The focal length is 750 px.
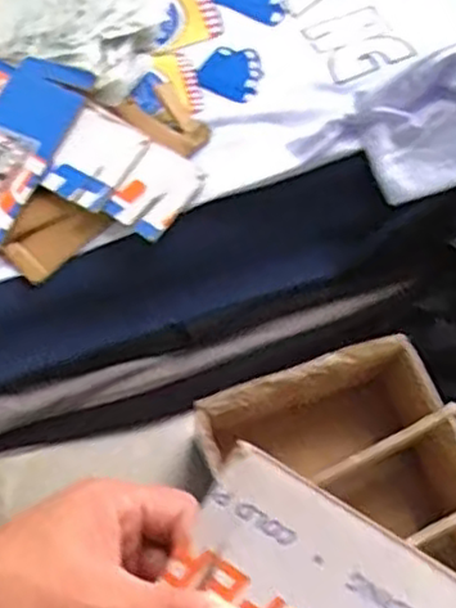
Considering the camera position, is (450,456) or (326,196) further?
(326,196)

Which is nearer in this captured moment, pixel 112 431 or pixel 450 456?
pixel 450 456

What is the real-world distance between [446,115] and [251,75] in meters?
0.16

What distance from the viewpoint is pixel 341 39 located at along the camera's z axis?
0.62m

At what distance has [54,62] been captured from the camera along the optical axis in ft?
1.92

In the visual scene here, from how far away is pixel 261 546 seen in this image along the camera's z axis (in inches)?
12.49

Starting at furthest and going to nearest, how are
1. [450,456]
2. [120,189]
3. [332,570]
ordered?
[120,189] → [450,456] → [332,570]

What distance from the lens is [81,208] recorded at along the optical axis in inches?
21.44

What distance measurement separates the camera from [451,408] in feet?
1.65

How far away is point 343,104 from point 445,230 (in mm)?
124

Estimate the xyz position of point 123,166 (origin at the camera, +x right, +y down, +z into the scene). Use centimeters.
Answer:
(-7.9, -10.4, 55.7)

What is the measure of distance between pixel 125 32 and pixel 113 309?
233mm

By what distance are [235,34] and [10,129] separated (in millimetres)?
214

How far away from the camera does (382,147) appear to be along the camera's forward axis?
1.864 ft

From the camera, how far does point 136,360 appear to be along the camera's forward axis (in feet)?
1.84

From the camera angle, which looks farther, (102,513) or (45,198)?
(45,198)

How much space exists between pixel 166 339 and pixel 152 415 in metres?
0.06

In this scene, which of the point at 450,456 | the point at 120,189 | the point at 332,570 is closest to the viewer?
the point at 332,570

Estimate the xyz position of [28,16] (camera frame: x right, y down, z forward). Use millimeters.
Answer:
(-172, -249, 624)

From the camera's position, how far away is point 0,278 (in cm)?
54.2

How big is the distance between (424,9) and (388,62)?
7.3cm

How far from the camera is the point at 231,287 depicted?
0.57m

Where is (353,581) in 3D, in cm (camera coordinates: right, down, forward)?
(5.0, 11.1, 31.5)
